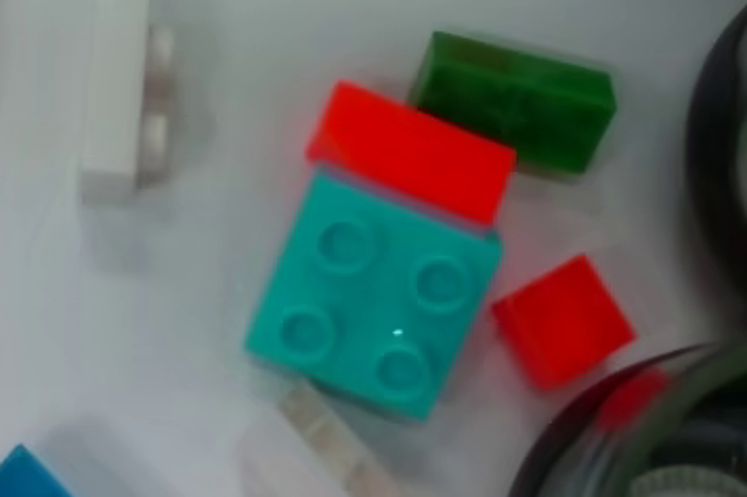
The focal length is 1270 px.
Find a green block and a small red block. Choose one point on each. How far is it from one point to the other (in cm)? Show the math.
Green block: at (544, 107), depth ≈ 21.0 cm
Small red block: at (391, 145), depth ≈ 20.4 cm
Difference across the image ≈ 2.7 cm
Depth difference = 21.0 - 20.4 = 0.6 cm
Straight-line distance = sqrt(difference across the image^2 + depth difference^2) = sqrt(2.7^2 + 0.6^2) = 2.8 cm
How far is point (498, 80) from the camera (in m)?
0.21
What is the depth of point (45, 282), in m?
0.21
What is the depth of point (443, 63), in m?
0.21
